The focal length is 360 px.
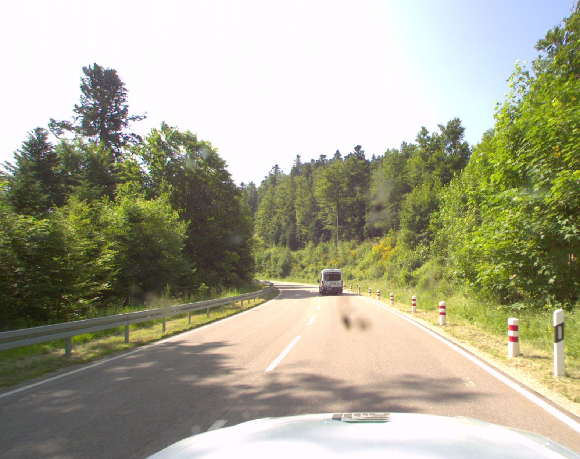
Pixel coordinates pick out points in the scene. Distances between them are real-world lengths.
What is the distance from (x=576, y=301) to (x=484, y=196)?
4.39 m

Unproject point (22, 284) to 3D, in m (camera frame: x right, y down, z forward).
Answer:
(-9.04, 2.01, 14.22)

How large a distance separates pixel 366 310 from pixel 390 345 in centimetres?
948

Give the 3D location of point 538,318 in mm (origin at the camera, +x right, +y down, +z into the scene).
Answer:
(6463, 2223, 8067)

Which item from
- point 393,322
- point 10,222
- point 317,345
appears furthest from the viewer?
point 10,222

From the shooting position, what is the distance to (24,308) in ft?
44.4

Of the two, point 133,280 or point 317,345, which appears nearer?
point 317,345

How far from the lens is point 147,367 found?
6.84m

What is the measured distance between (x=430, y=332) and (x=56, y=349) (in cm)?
982

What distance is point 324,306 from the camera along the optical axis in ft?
65.7

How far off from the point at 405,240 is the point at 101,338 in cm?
3273

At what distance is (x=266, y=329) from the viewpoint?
11427 mm

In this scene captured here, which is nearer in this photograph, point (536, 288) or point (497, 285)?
point (536, 288)

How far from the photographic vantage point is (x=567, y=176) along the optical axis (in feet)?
22.8

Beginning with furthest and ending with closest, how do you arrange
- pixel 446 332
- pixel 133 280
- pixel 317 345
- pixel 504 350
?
pixel 133 280, pixel 446 332, pixel 317 345, pixel 504 350

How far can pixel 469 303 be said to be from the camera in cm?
1305

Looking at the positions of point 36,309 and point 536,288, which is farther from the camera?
point 36,309

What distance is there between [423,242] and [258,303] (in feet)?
67.3

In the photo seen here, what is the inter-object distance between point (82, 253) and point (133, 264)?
5.17 metres

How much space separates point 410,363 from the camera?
5.91 m

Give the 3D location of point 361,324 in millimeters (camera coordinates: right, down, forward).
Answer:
(2470, 3146, 11549)

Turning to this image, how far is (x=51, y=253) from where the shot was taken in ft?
48.2

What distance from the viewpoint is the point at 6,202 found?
16.5 metres
